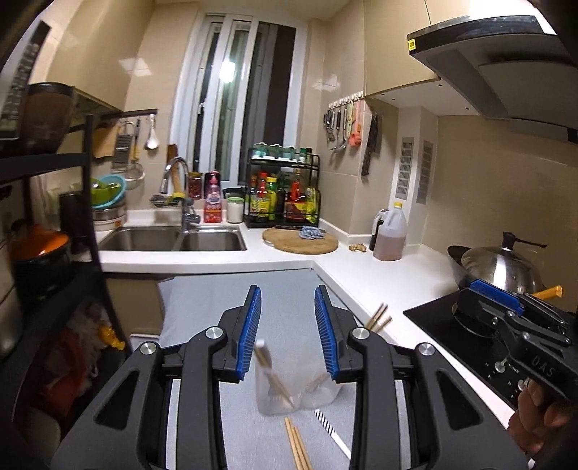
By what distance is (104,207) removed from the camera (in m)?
0.802

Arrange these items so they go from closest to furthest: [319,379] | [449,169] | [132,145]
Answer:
[319,379]
[449,169]
[132,145]

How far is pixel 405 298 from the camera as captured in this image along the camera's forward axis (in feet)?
1.956

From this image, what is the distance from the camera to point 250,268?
30.11 inches

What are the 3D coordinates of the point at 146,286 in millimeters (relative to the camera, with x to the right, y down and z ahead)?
(-509, 183, 661)

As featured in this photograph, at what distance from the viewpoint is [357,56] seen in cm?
79.2

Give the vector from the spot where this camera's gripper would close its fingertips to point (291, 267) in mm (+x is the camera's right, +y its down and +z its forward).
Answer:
(8, 83, 687)

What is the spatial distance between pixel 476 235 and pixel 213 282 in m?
1.028

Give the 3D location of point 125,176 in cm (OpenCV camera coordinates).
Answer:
(-92.6, -33.2, 97.7)

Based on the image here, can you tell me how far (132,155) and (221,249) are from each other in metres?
0.755

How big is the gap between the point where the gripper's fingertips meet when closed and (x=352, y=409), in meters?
0.348

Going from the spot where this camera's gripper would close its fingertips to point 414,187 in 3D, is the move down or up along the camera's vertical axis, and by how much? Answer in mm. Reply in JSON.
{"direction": "up", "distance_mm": 246}

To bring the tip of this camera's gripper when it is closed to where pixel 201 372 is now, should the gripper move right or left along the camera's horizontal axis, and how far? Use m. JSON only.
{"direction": "left", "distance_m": 0.028}

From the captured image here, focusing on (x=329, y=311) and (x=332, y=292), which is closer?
(x=329, y=311)

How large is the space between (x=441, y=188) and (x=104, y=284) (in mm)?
1459

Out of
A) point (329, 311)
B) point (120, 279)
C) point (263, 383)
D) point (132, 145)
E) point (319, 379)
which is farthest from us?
point (132, 145)

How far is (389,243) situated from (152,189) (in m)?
1.240

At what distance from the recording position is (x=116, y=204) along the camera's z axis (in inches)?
34.41

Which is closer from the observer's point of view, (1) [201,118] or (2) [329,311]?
(2) [329,311]

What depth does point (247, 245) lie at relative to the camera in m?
0.903

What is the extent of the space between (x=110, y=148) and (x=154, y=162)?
31.3 centimetres

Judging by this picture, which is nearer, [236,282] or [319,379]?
[319,379]

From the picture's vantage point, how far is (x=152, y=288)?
26.40 inches

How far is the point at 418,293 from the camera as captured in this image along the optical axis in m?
0.624

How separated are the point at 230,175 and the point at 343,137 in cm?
70.3

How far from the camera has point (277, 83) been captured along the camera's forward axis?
46.08 inches

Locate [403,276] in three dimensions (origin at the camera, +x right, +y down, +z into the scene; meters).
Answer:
(0.427, 0.152, 0.742)
